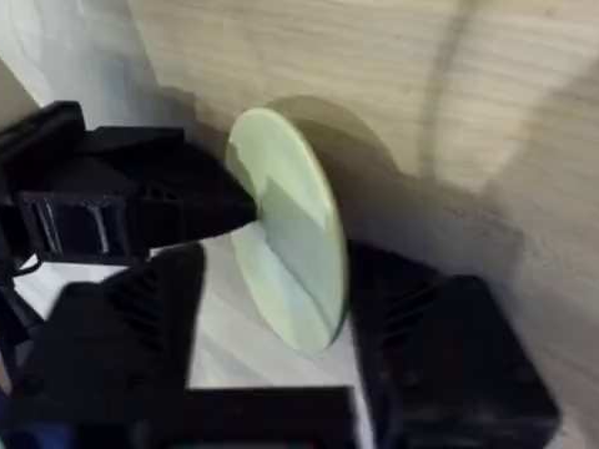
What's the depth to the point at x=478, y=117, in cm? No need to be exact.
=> 16
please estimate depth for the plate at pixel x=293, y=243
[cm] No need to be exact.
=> 20
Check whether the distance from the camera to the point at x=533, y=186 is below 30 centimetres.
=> yes
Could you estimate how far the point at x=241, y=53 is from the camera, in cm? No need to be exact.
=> 22
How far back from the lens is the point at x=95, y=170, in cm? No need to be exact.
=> 21
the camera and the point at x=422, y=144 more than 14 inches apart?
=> no
